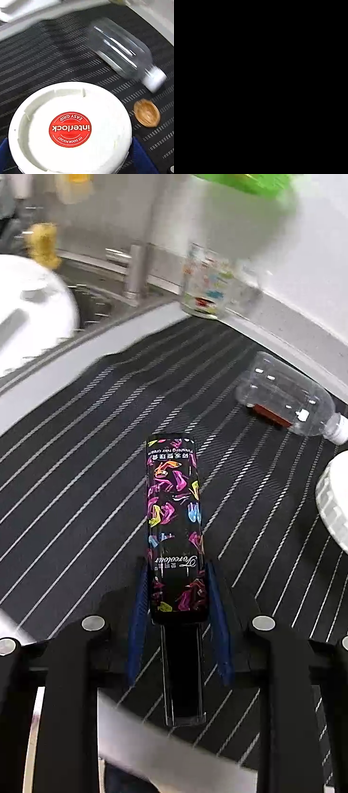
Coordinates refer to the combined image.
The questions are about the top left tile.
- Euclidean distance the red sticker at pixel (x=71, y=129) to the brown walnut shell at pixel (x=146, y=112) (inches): 5
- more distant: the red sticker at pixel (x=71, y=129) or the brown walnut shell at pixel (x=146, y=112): brown walnut shell
